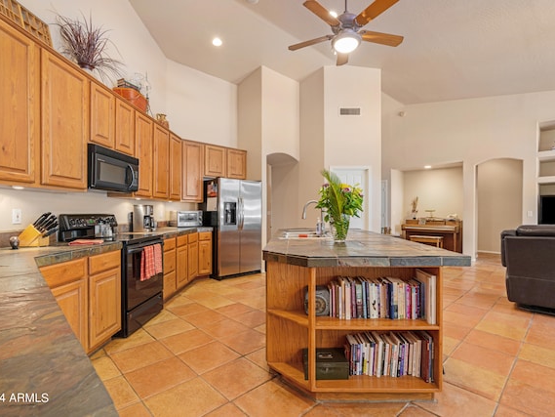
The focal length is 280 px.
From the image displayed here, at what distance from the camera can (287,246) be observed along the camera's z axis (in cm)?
205

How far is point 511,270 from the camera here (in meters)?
3.14

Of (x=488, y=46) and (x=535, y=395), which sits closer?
(x=535, y=395)

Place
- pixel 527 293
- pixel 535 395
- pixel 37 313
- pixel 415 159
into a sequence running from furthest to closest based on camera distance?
pixel 415 159 > pixel 527 293 > pixel 535 395 > pixel 37 313

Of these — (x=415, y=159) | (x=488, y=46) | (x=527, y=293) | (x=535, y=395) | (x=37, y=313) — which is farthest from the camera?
(x=415, y=159)

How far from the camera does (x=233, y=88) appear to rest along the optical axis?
5.83 meters

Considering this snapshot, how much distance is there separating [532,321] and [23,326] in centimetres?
402

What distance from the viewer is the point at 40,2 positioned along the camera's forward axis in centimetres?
249

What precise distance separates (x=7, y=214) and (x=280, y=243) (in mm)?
2108

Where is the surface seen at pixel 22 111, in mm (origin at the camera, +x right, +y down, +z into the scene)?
(-1676, -638, 1918)

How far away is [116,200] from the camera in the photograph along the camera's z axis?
356 centimetres

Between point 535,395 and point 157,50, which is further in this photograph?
point 157,50

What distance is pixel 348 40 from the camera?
2853 mm

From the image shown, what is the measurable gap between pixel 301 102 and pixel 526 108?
15.7ft

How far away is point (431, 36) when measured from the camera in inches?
165

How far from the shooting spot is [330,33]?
14.2 ft

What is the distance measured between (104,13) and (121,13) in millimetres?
385

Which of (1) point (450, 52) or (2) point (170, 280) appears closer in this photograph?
(2) point (170, 280)

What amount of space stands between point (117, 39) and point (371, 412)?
459 centimetres

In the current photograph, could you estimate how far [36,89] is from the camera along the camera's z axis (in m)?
2.01

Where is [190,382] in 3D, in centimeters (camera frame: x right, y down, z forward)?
(-59, 120, 194)

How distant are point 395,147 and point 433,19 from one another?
3728mm

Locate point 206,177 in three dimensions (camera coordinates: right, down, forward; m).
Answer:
(-1.26, -0.56, 5.03)
